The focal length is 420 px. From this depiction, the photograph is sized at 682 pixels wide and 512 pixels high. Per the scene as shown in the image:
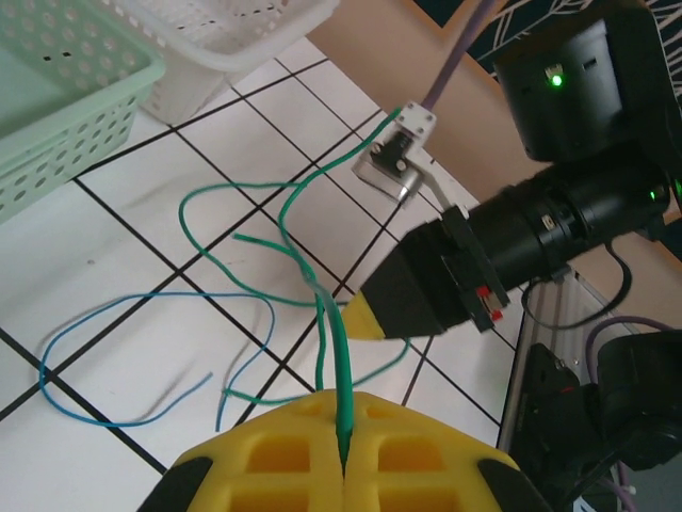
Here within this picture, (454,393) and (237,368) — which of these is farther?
(454,393)

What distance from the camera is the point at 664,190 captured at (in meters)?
0.218

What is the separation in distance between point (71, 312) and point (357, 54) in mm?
516

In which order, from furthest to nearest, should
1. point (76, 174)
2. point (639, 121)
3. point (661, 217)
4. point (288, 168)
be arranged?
point (288, 168)
point (76, 174)
point (661, 217)
point (639, 121)

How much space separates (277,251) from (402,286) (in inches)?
5.60

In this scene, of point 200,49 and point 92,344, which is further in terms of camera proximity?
point 200,49

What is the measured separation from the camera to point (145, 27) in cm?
25.9

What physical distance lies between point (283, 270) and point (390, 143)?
0.482ft

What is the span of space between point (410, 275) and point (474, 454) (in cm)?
18.5

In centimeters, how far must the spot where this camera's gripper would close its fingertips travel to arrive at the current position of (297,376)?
22.3

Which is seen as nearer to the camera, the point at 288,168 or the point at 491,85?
the point at 288,168

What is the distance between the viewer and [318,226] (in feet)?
1.306

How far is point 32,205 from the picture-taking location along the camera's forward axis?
27.0 cm

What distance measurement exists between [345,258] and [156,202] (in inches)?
6.68

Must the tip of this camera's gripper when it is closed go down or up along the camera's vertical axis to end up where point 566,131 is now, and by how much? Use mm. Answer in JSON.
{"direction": "up", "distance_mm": 96}

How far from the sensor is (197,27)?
44.9 centimetres

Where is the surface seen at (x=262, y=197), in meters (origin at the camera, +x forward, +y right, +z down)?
(0.379, -0.069, -0.054)

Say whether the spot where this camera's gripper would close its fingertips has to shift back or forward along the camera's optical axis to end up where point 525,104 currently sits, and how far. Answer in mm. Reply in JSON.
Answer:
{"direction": "forward", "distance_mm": 115}

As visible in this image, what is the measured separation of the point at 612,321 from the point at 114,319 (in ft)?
2.081

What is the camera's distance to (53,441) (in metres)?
0.216

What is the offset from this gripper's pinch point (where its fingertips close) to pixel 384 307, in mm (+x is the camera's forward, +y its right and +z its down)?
(158, 26, -5)

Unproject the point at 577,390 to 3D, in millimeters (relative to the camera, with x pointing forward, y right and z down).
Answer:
(378, 215, 120)

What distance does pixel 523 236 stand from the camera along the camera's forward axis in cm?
23.1

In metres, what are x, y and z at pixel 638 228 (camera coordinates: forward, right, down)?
(0.230, 0.165, -0.016)

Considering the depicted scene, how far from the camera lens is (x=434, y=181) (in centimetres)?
26.3

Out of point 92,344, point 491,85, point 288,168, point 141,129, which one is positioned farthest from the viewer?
point 491,85

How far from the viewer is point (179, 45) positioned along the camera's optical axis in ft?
0.865
